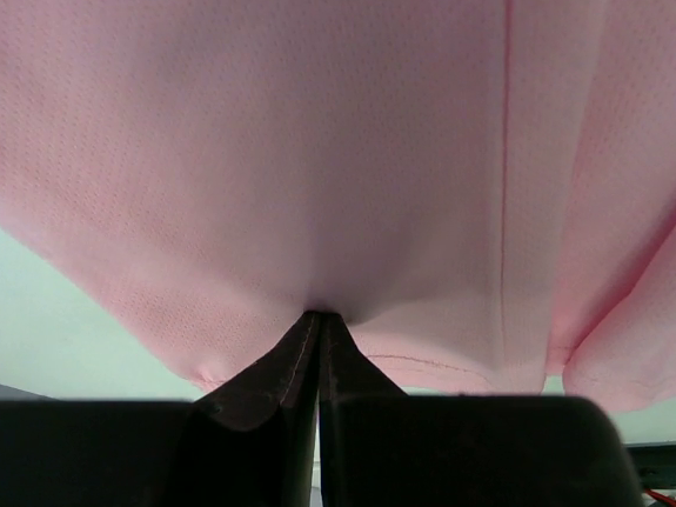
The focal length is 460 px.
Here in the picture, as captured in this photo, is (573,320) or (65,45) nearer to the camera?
(65,45)

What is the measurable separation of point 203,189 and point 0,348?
180 millimetres

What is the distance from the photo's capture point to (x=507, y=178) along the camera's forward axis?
0.109 meters

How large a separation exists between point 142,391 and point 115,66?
211 mm

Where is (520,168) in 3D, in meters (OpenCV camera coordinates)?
(0.043, -0.020, 0.107)

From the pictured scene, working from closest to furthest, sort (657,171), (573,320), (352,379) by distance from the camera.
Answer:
(352,379), (657,171), (573,320)

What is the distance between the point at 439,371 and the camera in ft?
0.578

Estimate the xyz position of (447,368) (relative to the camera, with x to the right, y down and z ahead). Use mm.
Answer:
(42, 44, 174)

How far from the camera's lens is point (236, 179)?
4.63 inches

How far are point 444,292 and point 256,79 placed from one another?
3.28 inches

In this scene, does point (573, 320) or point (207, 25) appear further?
point (573, 320)

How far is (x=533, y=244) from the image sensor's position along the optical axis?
124mm

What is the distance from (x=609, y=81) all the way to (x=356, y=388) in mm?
81

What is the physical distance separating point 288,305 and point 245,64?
0.274 ft

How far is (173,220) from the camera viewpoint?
0.429 feet

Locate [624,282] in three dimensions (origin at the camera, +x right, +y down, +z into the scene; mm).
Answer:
(86, 9, 137)

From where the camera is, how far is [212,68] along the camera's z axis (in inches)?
3.78

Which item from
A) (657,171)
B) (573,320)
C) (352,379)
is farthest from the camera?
(573,320)

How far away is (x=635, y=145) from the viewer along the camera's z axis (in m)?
0.105

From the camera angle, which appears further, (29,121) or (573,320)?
(573,320)

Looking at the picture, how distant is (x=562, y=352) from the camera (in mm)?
166

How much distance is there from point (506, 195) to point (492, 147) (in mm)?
14

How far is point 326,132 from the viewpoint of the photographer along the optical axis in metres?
0.105
